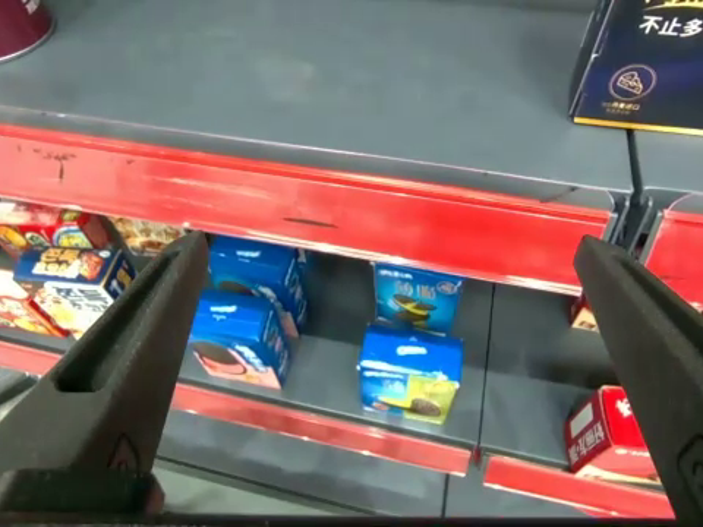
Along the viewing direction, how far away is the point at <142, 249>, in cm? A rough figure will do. 69 cm.
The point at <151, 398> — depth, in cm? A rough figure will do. 9 cm.
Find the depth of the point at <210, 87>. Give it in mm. 251 mm.
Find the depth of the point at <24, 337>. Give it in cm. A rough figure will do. 66 cm.
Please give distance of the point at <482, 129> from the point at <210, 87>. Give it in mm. 142 mm.
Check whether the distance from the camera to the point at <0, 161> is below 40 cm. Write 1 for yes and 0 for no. 1
